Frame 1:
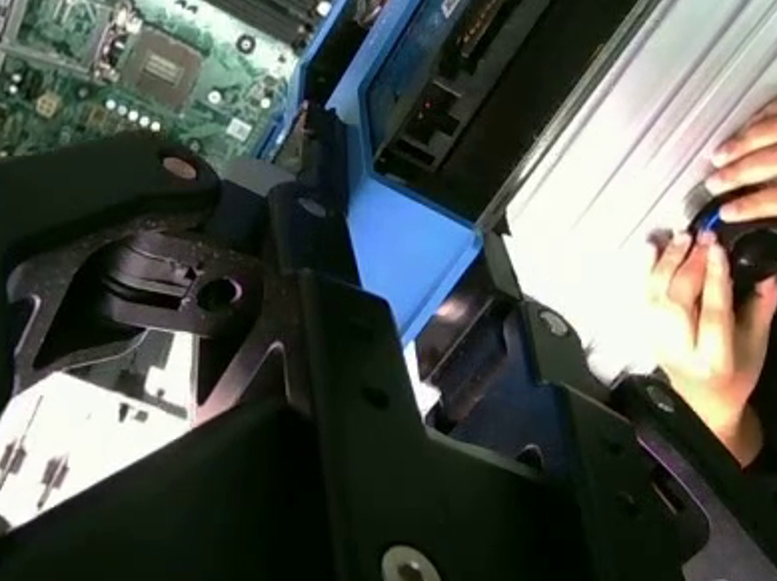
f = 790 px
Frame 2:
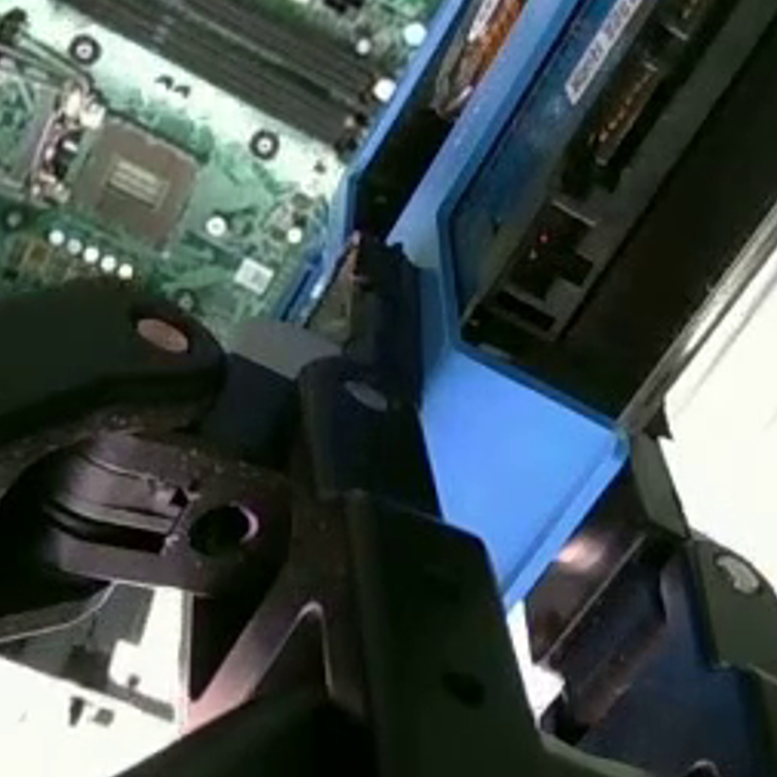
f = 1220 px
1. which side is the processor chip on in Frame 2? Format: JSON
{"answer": "left"}
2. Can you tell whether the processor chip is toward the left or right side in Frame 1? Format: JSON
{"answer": "left"}
